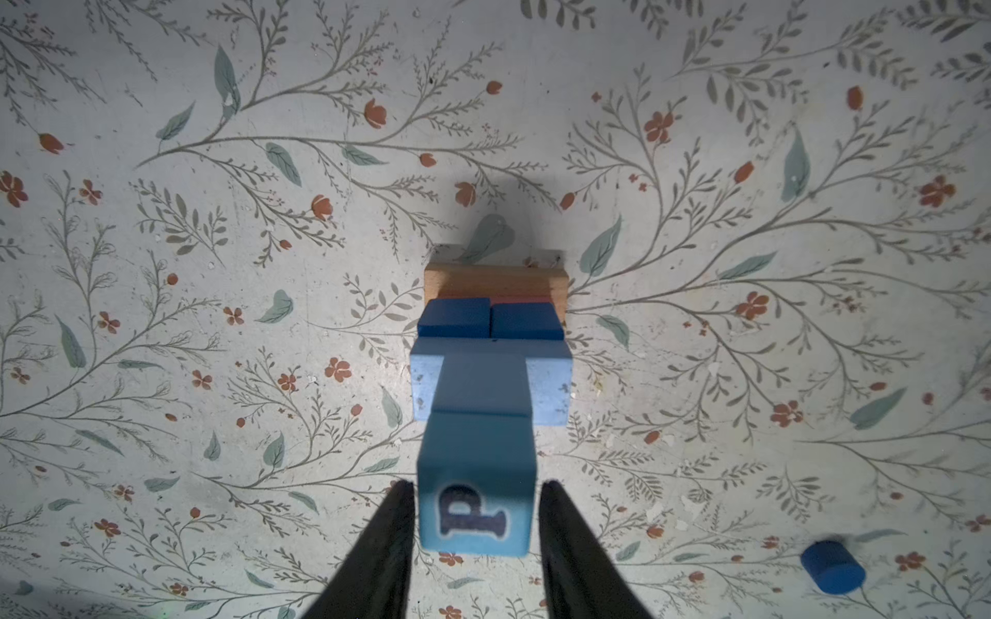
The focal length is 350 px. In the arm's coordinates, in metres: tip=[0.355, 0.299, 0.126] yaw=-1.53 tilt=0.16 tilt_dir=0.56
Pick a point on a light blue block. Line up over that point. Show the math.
Light blue block: at (476, 465)
Spot straight below the gripper: (473, 500)
Gap right in the picture ≈ 0.002 m
Gap up in the picture ≈ 0.017 m
Picture right, in the arm's axes = (cos(yaw), sin(yaw)) = (cos(-1.53), sin(-1.53)) = (0.041, -0.999)
Picture up, in the arm's axes = (-sin(yaw), cos(yaw)) = (0.999, 0.041)
Move = gap right · picture right + gap up · picture up = 0.002 · (0.041, -0.999) + 0.017 · (0.999, 0.041) = (0.017, -0.001) m
Goal = tip + move = (0.355, 0.299) + (0.017, -0.001) = (0.372, 0.298) m
Distance to move = √(0.017² + (-0.001)²) = 0.017 m
Lined up already (within 0.02 m)? 0.017 < 0.02, so yes
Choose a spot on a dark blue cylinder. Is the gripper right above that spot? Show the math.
Dark blue cylinder: at (831, 564)
Spot straight below the gripper: (473, 500)
Gap right in the picture ≈ 0.234 m
Gap up in the picture ≈ -0.157 m
Picture right, in the arm's axes = (cos(yaw), sin(yaw)) = (cos(-1.53), sin(-1.53)) = (0.041, -0.999)
Picture up, in the arm's axes = (-sin(yaw), cos(yaw)) = (0.999, 0.041)
Move = gap right · picture right + gap up · picture up = 0.234 · (0.041, -0.999) + (-0.157) · (0.999, 0.041) = (-0.147, -0.240) m
Goal = tip + move = (0.355, 0.299) + (-0.147, -0.240) = (0.208, 0.059) m
Distance to move = √((-0.147)² + (-0.240)²) = 0.281 m
Lined up (within 0.02 m)? 0.281 ≥ 0.02, so no
